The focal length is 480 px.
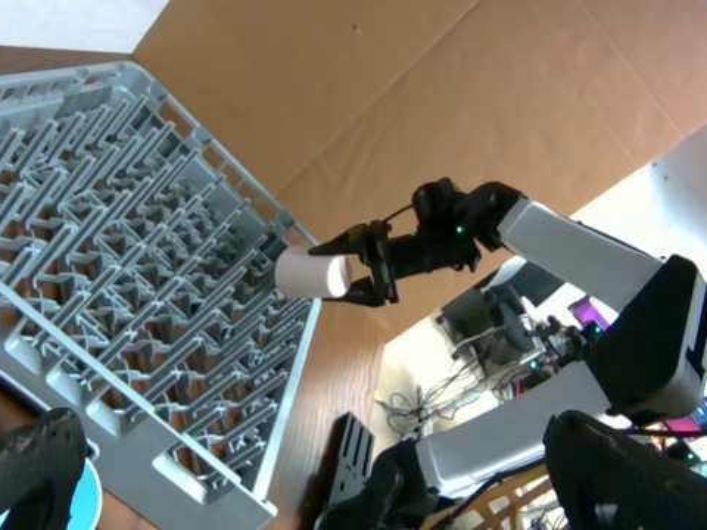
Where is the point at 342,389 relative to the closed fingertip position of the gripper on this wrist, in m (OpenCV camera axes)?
(-0.012, 0.172, 0.698)

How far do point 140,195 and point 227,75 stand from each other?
0.419 metres

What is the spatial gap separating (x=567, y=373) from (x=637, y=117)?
607 millimetres

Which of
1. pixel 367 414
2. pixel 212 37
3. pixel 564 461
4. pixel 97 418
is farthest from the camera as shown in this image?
pixel 212 37

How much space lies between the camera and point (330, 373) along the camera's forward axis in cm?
79.3

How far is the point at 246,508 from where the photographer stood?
0.400m

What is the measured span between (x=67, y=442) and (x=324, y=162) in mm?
902

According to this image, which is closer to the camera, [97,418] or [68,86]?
[97,418]

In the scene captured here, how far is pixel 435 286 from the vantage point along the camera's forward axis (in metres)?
1.027

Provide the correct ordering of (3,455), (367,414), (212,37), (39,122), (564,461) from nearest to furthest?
(3,455)
(564,461)
(39,122)
(367,414)
(212,37)

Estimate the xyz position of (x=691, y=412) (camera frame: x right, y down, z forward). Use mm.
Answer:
(268, 118, 397)

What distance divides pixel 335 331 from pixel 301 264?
30.4 centimetres

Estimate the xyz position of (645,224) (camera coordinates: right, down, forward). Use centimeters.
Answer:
(202.8, -28.3, 346.7)

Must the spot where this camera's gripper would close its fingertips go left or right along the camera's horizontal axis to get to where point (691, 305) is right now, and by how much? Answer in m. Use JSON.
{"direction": "right", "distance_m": 0.278}

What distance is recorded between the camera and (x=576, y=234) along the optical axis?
50.7cm

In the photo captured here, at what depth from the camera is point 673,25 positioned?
0.795m

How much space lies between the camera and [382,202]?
0.969 meters

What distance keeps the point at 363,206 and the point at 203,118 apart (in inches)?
14.53

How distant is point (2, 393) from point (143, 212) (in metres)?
0.332

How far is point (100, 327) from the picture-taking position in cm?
47.5

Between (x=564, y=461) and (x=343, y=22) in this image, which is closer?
(x=564, y=461)

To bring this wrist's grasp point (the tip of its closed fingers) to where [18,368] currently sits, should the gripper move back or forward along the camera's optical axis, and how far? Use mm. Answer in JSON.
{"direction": "forward", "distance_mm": 254}

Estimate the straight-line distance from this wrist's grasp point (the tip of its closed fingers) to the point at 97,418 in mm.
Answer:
349

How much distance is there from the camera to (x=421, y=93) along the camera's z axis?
880mm

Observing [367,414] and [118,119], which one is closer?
[118,119]

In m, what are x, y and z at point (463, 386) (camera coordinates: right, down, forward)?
(0.741, 0.829, 3.323)

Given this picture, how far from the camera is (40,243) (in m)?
0.476
